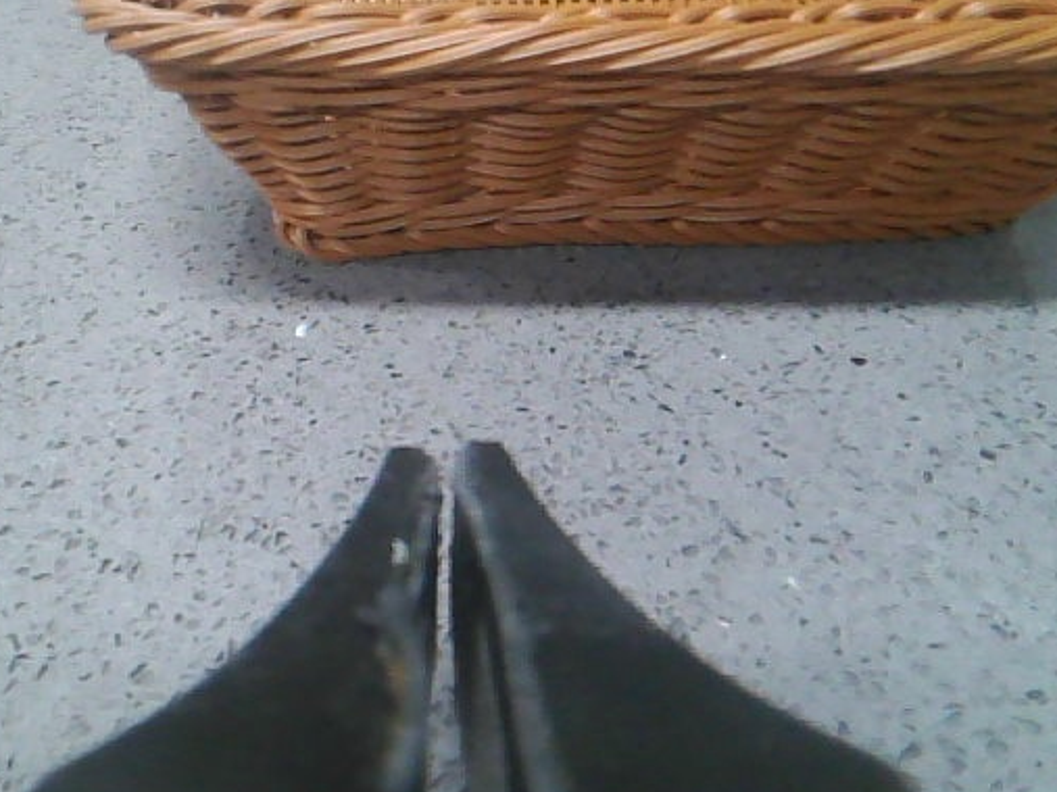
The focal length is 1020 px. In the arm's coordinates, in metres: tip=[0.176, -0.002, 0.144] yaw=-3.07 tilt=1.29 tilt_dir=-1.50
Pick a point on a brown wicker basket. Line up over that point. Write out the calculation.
Brown wicker basket: at (459, 30)
Where the gripper would land: (426, 763)
Error right in the image ≈ 0.004 m
Error up in the image ≈ 0.096 m
Image right, in the arm's axes = (cos(yaw), sin(yaw)) = (cos(-3.07), sin(-3.07)) = (-0.997, -0.072)
Image up, in the arm's axes = (-sin(yaw), cos(yaw)) = (0.072, -0.997)
Move = error right * image right + error up * image up = 0.004 * (-0.997, -0.072) + 0.096 * (0.072, -0.997) = (0.003, -0.096) m
Target = tip + move = (0.176, -0.002) + (0.003, -0.096) = (0.179, -0.098) m
Distance to move = sqrt(0.003^2 + (-0.096)^2) = 0.096 m
Lined up before the move (within 0.02 m)? 0.096 >= 0.02, so no
